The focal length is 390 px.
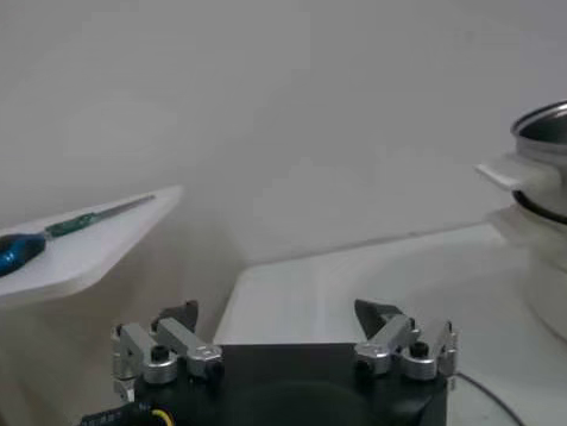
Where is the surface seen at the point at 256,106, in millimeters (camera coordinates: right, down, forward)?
(-49, -186, 683)

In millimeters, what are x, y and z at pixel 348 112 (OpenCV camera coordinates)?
(111, -172, 681)

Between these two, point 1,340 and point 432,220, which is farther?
point 1,340

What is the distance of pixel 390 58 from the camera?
650 mm

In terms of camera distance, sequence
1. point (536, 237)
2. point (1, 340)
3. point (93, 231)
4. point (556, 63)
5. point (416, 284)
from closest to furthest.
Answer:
1. point (536, 237)
2. point (93, 231)
3. point (416, 284)
4. point (556, 63)
5. point (1, 340)

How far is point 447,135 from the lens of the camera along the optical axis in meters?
0.69

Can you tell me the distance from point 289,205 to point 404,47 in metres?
0.33

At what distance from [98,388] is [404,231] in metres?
0.84

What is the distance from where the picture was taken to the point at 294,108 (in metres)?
0.68

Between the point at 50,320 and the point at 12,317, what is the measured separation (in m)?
0.11

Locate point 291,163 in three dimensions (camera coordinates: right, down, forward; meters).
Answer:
(0.014, -0.089, 0.716)

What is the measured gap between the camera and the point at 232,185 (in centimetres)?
73.5

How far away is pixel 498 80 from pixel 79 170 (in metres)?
0.76

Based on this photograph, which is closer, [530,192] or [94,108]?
[530,192]

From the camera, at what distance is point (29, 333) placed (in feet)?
3.01

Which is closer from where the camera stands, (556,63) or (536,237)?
(536,237)

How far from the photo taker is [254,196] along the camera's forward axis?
741 mm

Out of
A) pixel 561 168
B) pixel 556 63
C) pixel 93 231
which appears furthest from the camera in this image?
pixel 556 63

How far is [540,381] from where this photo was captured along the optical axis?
38.7cm

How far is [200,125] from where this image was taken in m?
0.70

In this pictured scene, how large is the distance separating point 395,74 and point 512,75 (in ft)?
0.61

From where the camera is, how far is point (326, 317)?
0.57 metres

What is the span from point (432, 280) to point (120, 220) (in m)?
0.47
